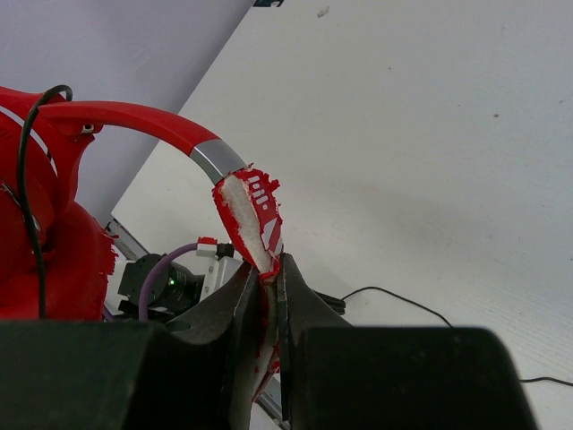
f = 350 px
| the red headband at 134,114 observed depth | 12.4 cm |
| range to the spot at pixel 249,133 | 74.0 cm |
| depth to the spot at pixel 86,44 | 74.0 cm |
